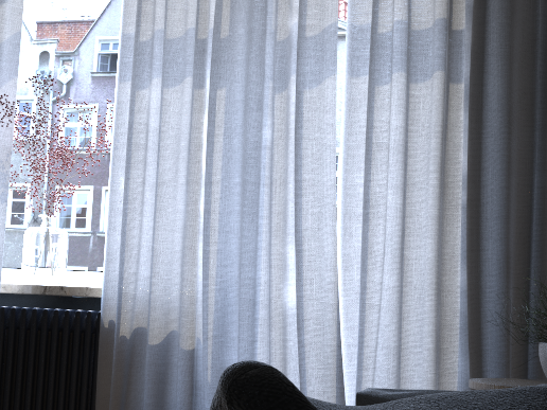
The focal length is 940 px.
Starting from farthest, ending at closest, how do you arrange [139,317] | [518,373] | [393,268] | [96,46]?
[96,46], [139,317], [393,268], [518,373]

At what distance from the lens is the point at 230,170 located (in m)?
3.43

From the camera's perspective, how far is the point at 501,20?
129 inches

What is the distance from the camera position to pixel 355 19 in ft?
11.1

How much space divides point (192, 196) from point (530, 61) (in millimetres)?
1262

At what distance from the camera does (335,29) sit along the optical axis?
3.42m

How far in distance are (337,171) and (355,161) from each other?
42cm

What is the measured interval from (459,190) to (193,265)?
97 cm

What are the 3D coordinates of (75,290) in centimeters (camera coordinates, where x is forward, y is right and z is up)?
(367, -78, -34)

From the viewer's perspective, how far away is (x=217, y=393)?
41 centimetres

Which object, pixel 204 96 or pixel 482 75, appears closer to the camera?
pixel 482 75

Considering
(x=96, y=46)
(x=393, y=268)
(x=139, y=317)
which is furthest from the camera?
(x=96, y=46)

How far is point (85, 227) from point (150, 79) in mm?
792

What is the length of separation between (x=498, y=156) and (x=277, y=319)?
0.94 meters

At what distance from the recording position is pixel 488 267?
3.14 m

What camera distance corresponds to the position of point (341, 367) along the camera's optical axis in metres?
3.22

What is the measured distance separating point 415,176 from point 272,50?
71 cm

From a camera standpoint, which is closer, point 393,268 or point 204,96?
point 393,268

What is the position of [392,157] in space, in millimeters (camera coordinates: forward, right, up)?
(3306, 417, 166)

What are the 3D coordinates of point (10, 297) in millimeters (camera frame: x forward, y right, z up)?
(3799, -1072, -375)

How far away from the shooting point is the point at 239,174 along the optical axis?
3.43m

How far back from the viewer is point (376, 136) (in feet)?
10.8

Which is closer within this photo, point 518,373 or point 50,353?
point 518,373
